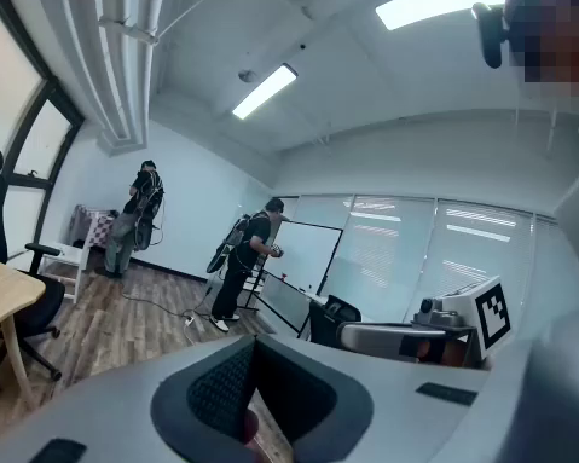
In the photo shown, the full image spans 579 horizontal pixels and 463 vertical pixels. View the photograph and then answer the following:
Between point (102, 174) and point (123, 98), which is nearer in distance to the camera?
point (123, 98)

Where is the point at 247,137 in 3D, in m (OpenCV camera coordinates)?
(-0.832, -2.016, 3.577)

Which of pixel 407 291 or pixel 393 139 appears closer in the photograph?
pixel 407 291

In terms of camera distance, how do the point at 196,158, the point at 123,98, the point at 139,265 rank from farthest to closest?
the point at 196,158, the point at 139,265, the point at 123,98

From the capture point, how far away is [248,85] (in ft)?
7.681

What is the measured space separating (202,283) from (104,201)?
2.392 meters

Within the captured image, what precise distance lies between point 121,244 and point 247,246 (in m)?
1.770

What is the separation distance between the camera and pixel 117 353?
2.574ft

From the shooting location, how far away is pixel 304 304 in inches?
84.77

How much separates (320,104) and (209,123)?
6.886 feet

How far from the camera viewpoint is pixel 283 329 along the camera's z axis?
2491 millimetres

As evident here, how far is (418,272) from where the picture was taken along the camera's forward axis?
172.9cm

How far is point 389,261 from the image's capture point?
1.985 meters

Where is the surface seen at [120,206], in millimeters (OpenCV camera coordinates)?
(-2754, -484, 2220)

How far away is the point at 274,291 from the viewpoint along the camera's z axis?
2596 mm

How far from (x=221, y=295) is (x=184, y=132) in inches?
117.14

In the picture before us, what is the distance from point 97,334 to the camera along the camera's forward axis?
0.797 metres

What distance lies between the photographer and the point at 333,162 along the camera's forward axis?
122.28 inches

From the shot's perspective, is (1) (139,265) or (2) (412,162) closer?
(2) (412,162)

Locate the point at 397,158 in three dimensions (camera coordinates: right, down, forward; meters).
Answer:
(1.444, -0.960, 2.265)

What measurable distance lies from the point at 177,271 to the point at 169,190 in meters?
1.547

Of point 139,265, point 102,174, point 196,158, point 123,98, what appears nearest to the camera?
point 123,98

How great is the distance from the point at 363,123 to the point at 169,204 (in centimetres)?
347.3
